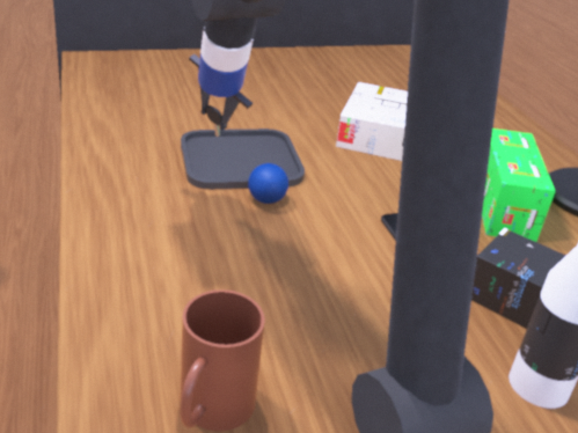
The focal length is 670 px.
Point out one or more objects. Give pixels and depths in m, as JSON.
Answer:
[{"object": "bottle", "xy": [571, 309], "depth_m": 0.660}, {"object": "tray", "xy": [236, 156], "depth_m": 1.090}, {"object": "box", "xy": [516, 185], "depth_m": 0.933}, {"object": "mug", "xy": [217, 364], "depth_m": 0.602}]

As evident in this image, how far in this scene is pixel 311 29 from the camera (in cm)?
153.6

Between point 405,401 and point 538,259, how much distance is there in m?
0.397

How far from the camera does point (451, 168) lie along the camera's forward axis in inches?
17.19

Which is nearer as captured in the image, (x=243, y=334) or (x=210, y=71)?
(x=243, y=334)

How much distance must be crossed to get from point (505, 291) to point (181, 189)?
46.8 cm

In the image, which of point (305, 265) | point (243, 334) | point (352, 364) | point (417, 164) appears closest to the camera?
point (417, 164)

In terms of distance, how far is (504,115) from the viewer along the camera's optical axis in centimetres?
133.7

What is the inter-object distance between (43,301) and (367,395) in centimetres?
161.3

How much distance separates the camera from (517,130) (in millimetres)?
1285

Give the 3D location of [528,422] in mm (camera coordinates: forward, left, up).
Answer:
(711, -239, -205)

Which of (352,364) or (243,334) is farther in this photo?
(352,364)

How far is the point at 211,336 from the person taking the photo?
0.680 m

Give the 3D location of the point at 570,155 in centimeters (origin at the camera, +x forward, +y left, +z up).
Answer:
(121.8, -48.9, 10.8)

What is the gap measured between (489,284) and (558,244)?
0.208m

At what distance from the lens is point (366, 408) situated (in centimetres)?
54.1

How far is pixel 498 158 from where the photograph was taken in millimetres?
993

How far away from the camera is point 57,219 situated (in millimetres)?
2279
